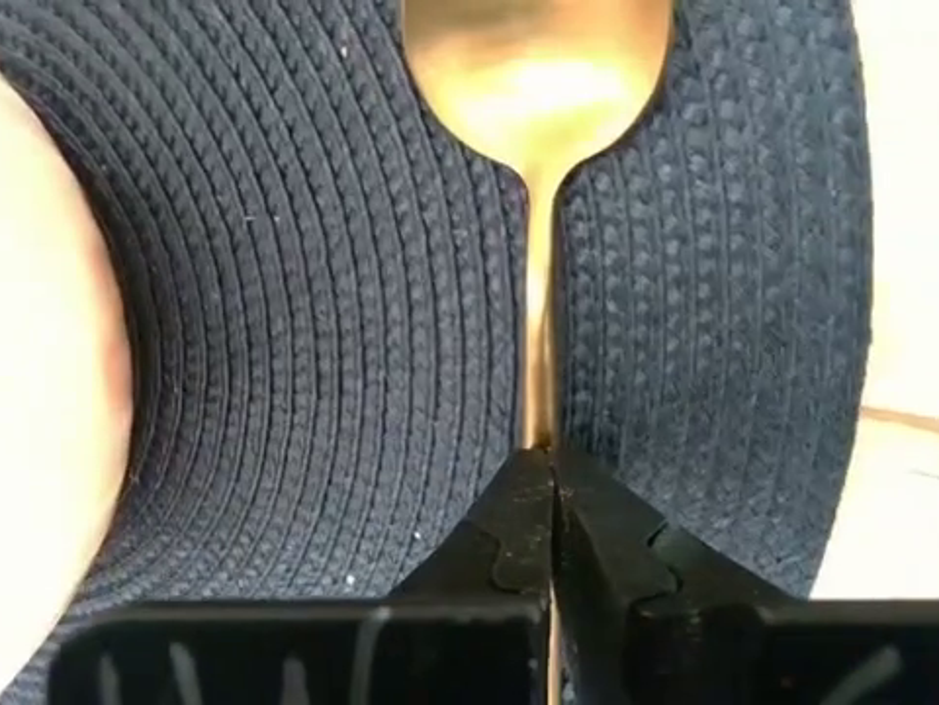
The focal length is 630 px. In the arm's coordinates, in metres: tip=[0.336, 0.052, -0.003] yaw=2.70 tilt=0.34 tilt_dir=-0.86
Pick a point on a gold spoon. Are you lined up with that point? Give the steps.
Gold spoon: pixel (535, 118)
Spot straight below the gripper: (563, 451)
Error right in the picture ≈ -0.005 m
Error up in the picture ≈ 0.057 m
Picture right, in the arm's axes = (cos(yaw), sin(yaw)) = (cos(2.70), sin(2.70)) = (-0.904, 0.427)
Picture up, in the arm's axes = (-sin(yaw), cos(yaw)) = (-0.427, -0.904)
Move = error right × picture right + error up × picture up = -0.005 × (-0.904, 0.427) + 0.057 × (-0.427, -0.904) = (-0.020, -0.054) m
New position = tip + move = (0.336, 0.052) + (-0.020, -0.054) = (0.316, -0.002) m
Length of the move = √((-0.020)² + (-0.054)²) = 0.058 m
Lined up (within 0.02 m)? 0.058 ≥ 0.02, so no
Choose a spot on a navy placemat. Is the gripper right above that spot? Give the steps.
Navy placemat: pixel (306, 335)
Spot straight below the gripper: (563, 451)
Error right in the picture ≈ -0.052 m
Error up in the picture ≈ 0.019 m
Picture right, in the arm's axes = (cos(yaw), sin(yaw)) = (cos(2.70), sin(2.70)) = (-0.904, 0.427)
Picture up, in the arm's axes = (-sin(yaw), cos(yaw)) = (-0.427, -0.904)
Move = error right × picture right + error up × picture up = -0.052 × (-0.904, 0.427) + 0.019 × (-0.427, -0.904) = (0.039, -0.039) m
New position = tip + move = (0.336, 0.052) + (0.039, -0.039) = (0.375, 0.013) m
Length of the move = √(0.039² + (-0.039)²) = 0.055 m
Lined up (within 0.02 m)? 0.055 ≥ 0.02, so no
